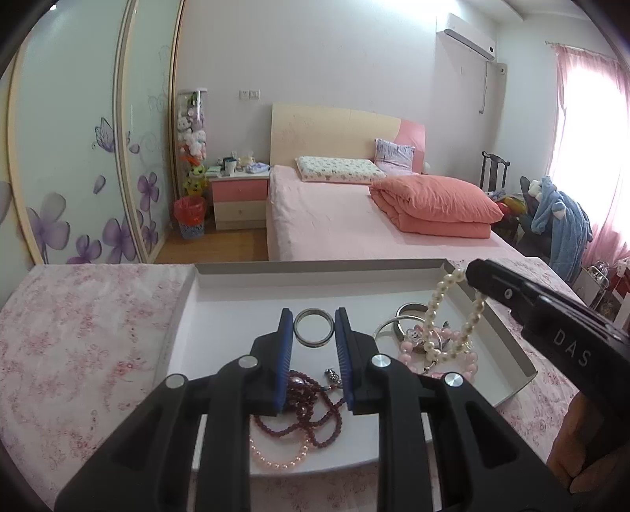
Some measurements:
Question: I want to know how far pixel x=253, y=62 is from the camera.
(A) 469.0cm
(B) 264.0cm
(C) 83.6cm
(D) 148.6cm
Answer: D

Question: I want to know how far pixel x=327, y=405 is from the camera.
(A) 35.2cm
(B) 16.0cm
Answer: B

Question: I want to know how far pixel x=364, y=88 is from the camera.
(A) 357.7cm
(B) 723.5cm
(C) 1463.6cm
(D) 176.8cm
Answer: D

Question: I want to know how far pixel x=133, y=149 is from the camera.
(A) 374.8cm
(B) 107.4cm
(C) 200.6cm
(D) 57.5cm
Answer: B

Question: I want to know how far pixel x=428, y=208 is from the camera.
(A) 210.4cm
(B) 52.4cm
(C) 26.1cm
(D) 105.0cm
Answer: D

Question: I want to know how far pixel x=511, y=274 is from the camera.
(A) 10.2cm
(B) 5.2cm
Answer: A

